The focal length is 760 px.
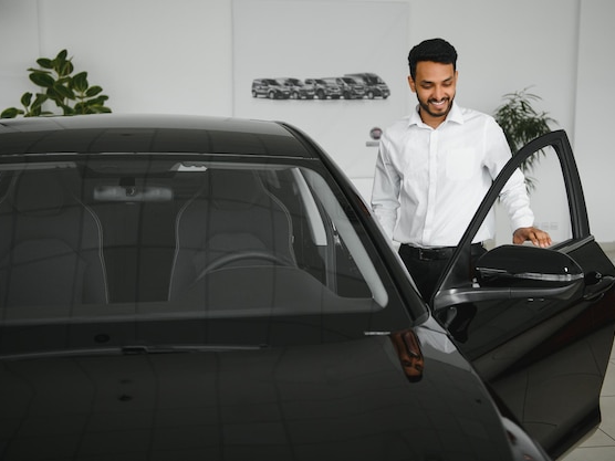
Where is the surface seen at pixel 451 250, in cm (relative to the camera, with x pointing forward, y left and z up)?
(240, -45, -6)

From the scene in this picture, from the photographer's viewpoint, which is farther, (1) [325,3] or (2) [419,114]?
(1) [325,3]

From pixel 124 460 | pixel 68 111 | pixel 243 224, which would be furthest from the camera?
pixel 68 111

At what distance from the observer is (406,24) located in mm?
6705

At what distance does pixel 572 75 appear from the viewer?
706cm

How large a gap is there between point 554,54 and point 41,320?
262 inches

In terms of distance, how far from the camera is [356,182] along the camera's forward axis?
690 centimetres

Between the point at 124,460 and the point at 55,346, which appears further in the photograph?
the point at 55,346

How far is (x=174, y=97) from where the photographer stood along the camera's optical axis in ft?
21.2

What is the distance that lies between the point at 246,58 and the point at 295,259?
5207 mm

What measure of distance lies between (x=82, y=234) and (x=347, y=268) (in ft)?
1.65

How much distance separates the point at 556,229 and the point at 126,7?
4.32 meters

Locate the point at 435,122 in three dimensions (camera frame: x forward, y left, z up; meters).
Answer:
(2.46, -0.41, 0.35)

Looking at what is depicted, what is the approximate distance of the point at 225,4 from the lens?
6439mm

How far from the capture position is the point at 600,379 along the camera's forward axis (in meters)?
1.64

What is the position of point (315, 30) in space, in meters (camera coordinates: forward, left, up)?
(6.55, -0.07, 1.72)

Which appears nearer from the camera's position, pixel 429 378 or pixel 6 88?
pixel 429 378

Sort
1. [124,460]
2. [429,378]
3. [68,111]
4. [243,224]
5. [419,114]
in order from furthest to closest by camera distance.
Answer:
[68,111]
[419,114]
[243,224]
[429,378]
[124,460]

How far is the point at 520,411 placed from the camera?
1.39 metres

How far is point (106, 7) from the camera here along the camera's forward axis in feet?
20.5

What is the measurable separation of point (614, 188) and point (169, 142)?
6.58m

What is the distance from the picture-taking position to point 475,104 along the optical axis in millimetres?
6927

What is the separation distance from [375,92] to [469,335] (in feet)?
18.2
